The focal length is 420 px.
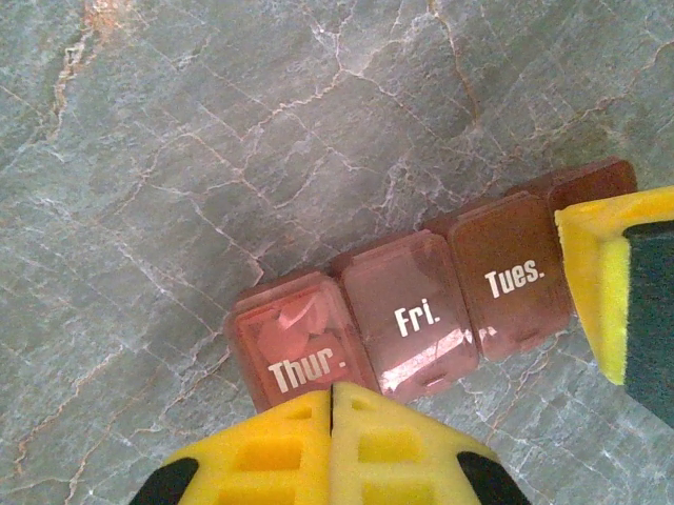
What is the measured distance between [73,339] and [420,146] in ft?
0.35

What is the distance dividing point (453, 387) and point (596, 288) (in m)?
0.06

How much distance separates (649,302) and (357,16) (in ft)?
0.32

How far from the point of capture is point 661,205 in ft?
0.26

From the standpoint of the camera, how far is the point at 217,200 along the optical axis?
11.0 centimetres

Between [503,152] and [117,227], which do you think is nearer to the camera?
[117,227]

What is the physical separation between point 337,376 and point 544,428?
0.09 m

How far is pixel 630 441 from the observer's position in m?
0.15

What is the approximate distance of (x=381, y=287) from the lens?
9.9 centimetres

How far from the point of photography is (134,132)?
0.341ft

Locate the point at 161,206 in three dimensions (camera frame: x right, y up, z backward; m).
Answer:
(-0.044, 0.012, -0.107)

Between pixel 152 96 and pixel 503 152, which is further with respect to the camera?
pixel 503 152

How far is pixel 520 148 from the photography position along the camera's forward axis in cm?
12.7

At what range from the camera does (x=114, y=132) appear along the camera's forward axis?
4.05 inches

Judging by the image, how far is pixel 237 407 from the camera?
0.12m

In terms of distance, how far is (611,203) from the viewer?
8.8 cm

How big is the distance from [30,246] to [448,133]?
0.380 ft

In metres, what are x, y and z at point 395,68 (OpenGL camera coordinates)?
(0.018, 0.052, -0.116)

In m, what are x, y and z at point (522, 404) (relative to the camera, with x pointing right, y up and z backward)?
(0.064, -0.051, -0.138)

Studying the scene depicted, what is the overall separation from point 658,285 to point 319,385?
0.07m
